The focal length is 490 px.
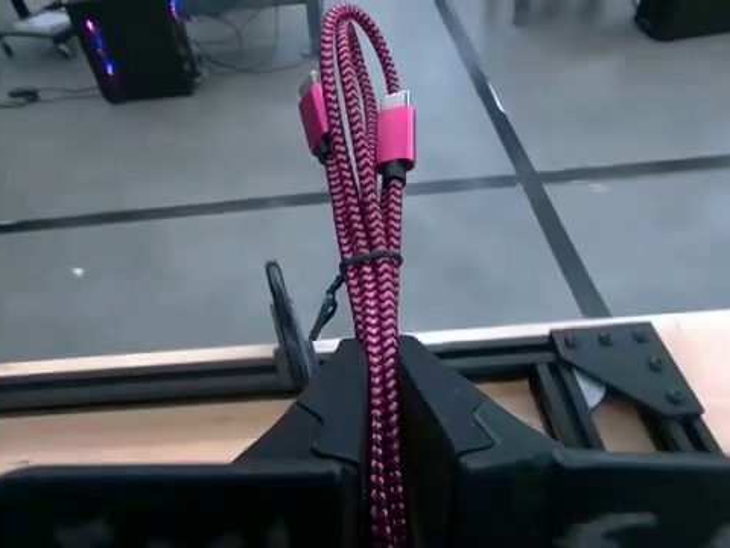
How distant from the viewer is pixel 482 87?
2.257 m

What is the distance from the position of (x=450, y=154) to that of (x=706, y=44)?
5.235ft

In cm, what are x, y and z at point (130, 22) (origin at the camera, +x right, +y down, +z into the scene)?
(-102.8, -110.0, 207.2)

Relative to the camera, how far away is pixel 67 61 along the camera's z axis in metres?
2.800

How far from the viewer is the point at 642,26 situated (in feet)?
8.536

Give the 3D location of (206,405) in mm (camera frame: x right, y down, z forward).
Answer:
(-101, 84, 307)

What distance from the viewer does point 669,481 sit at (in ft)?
0.120

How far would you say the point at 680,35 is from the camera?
2490 mm

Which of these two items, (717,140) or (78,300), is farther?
(717,140)

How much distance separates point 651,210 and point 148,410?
1.671m

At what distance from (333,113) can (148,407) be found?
266 millimetres

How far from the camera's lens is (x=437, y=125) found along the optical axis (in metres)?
2.035

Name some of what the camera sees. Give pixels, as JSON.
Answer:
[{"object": "maroon cable", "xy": [359, 229]}]

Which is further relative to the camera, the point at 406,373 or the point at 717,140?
the point at 717,140

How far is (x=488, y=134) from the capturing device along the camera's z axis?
1.972 m

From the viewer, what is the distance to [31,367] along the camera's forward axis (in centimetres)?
31.8

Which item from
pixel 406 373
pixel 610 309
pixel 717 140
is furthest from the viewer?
pixel 717 140

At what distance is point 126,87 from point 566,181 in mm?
1988
